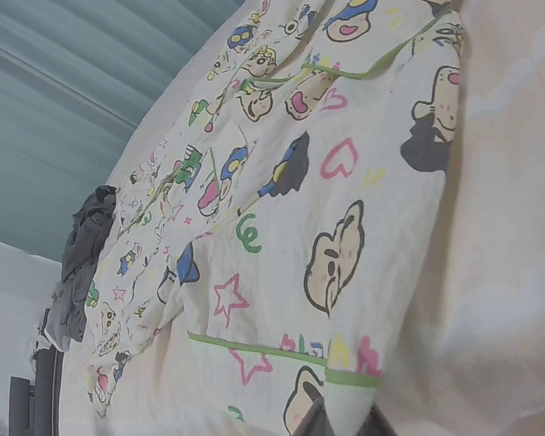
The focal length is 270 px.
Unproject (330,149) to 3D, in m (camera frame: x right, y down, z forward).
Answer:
(0.027, -0.033, 0.125)

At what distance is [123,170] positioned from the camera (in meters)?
1.036

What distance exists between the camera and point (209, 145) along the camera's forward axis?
0.265m

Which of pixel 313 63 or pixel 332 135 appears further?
pixel 313 63

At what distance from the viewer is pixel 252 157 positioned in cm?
18.7

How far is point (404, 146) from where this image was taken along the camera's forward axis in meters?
0.083

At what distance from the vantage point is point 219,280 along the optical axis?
0.487 feet

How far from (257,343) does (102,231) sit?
72.0 cm

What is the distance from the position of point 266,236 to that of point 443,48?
0.418ft

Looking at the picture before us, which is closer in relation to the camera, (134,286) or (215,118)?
(215,118)

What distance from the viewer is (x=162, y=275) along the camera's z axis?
233mm

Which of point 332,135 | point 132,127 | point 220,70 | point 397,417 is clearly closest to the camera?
point 397,417

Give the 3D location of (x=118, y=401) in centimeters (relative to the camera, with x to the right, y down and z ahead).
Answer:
(-18.8, 19.6, 24.9)

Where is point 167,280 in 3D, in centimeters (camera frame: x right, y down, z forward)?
(-8.6, 4.8, 21.0)

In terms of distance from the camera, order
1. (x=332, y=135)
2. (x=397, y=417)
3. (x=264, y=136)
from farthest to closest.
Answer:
(x=264, y=136) > (x=332, y=135) > (x=397, y=417)

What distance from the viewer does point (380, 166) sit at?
0.086 meters

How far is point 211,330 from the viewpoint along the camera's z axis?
5.24 inches

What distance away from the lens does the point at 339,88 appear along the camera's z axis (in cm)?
13.9

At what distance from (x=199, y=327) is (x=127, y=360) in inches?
6.67

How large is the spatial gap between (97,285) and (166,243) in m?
0.252

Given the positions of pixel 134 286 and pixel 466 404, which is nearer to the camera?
pixel 466 404

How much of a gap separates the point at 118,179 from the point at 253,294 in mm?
1133
